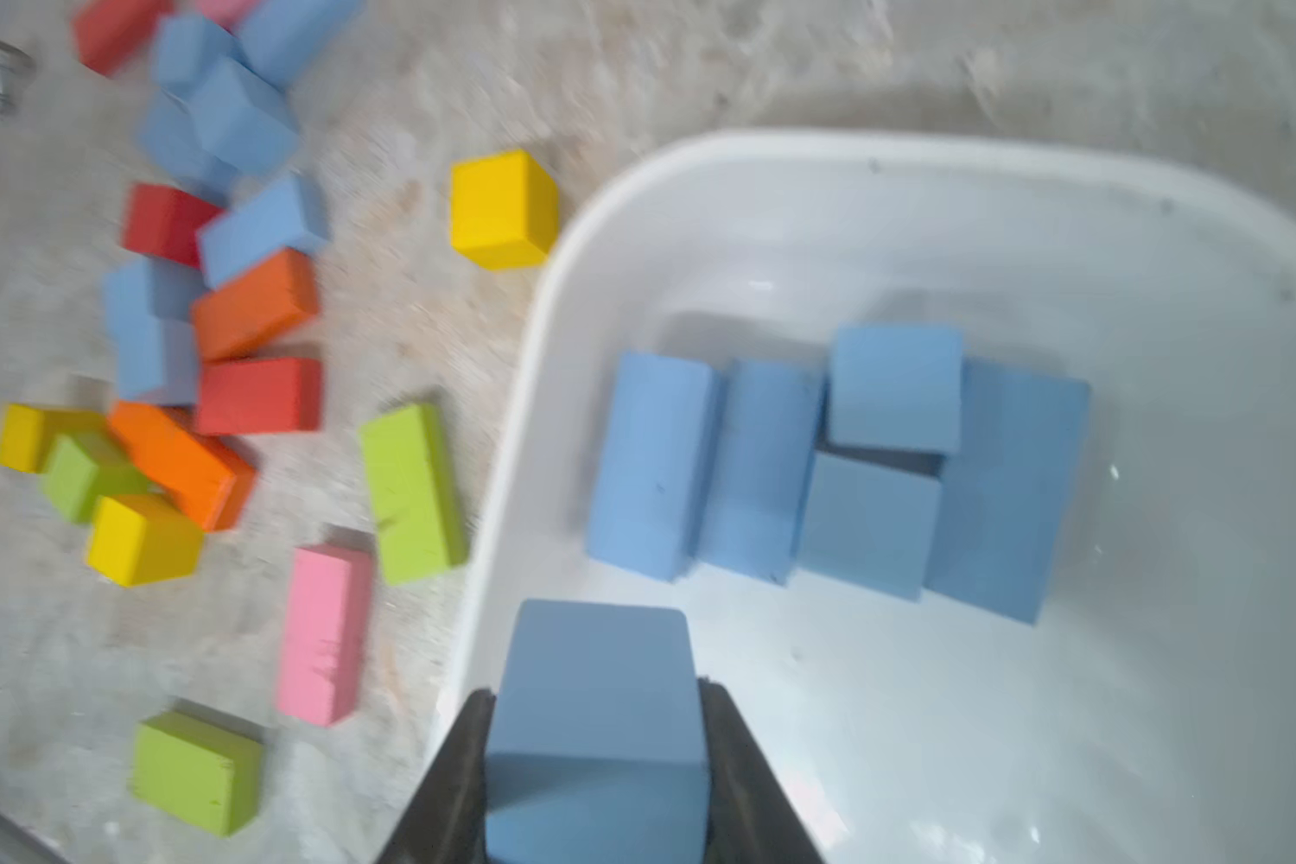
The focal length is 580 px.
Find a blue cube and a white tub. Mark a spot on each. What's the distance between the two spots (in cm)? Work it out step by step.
Blue cube: at (594, 727), depth ≈ 7.6 cm
White tub: at (1135, 208), depth ≈ 11.5 cm
Gap in the image plane ≈ 13.0 cm
Depth gap = 11.5 − 7.6 = 3.9 cm
Total distance = √(gap in the image plane² + depth gap²) = √(13.0² + 3.9²) = 13.6 cm
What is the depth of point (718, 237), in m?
0.178
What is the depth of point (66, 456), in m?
0.280
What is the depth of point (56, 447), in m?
0.299
